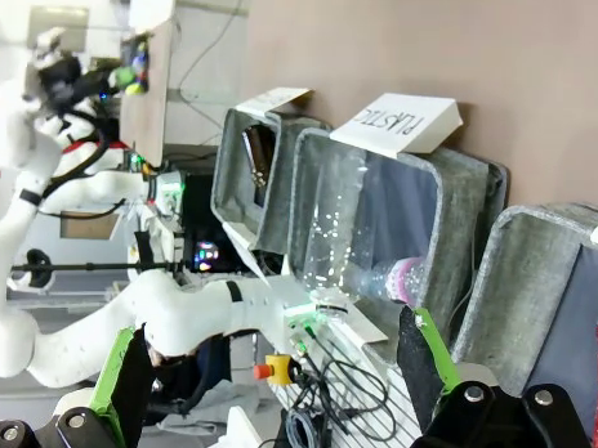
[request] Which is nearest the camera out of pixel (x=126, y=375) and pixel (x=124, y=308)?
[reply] pixel (x=126, y=375)
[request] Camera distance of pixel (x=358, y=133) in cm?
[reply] 52.8
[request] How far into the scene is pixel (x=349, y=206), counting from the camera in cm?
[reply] 67.7
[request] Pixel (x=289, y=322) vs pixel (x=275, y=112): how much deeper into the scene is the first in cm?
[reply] 22.7
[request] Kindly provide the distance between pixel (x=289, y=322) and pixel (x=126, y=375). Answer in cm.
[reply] 89.2
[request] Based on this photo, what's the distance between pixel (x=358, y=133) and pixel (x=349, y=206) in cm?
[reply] 16.8
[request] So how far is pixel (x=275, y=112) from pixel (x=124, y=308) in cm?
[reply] 49.4
